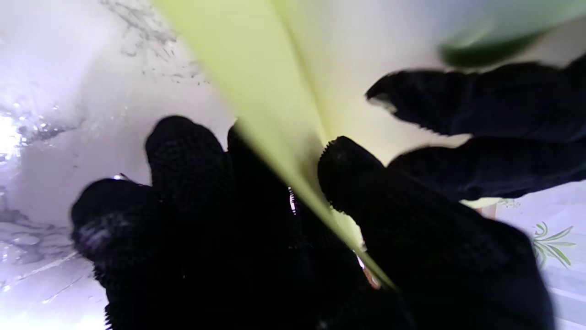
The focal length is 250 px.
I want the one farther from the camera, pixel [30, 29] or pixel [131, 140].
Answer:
pixel [131, 140]
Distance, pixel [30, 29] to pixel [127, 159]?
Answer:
5.4 centimetres
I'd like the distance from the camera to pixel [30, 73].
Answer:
8.3 centimetres
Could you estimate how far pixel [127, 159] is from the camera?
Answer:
11.2 centimetres
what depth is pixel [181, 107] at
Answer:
12.8 centimetres
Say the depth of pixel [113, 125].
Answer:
10.5 centimetres
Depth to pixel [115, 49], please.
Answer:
10.2 centimetres
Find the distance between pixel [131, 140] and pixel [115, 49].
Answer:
3.8 centimetres
